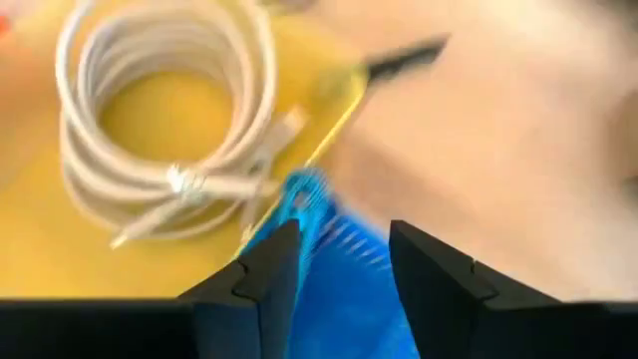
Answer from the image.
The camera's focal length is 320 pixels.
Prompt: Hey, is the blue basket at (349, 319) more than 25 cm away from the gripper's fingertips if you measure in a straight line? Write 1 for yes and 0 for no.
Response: 0

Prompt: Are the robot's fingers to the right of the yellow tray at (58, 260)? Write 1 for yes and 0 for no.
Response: 1

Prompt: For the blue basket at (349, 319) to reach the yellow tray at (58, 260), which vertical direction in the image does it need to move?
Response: up

